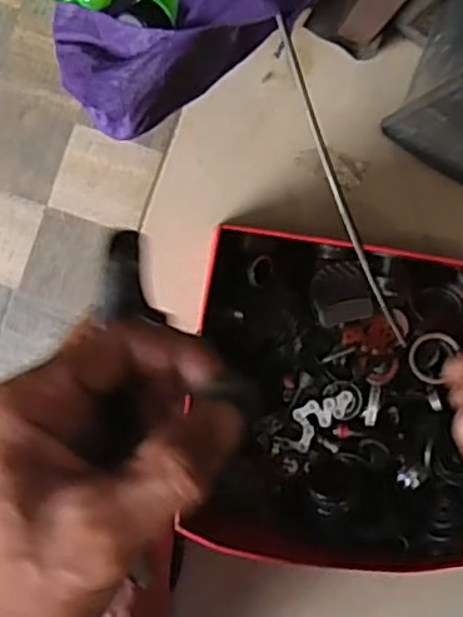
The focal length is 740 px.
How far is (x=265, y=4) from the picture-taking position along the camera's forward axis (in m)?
0.367

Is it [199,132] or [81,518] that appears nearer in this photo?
[81,518]

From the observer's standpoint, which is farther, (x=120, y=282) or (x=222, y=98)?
(x=222, y=98)

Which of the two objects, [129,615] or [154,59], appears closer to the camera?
[154,59]

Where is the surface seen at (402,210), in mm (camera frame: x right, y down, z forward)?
(129, -74, 552)

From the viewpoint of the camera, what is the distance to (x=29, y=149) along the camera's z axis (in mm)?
539

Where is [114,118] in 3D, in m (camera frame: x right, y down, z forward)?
(-0.064, -0.103, 0.395)

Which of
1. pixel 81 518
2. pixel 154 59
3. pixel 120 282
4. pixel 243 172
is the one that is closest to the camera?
pixel 81 518

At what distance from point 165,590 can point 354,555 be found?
0.128m

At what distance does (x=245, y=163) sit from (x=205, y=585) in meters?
0.319

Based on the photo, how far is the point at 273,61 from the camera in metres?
0.533

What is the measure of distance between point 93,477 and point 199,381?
0.047m

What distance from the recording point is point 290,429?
0.529 m

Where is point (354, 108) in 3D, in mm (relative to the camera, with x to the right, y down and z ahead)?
(93, -150, 543)

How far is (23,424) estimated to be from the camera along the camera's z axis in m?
0.240

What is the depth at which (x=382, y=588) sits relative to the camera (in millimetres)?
584

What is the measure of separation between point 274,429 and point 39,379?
0.311m

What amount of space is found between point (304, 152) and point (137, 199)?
0.130 metres

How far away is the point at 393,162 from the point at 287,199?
0.085 m

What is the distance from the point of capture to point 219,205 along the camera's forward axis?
0.544m

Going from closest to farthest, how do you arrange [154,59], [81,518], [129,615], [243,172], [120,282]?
[81,518] < [120,282] < [154,59] < [129,615] < [243,172]

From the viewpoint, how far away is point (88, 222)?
542 millimetres

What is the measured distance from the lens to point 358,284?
20.00 inches
